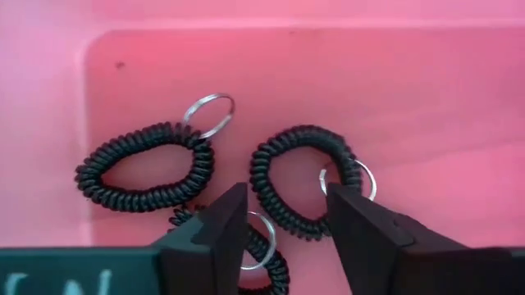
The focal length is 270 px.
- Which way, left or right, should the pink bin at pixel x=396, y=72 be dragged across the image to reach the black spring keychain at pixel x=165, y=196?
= left
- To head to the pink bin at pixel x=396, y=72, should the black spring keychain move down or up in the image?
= up
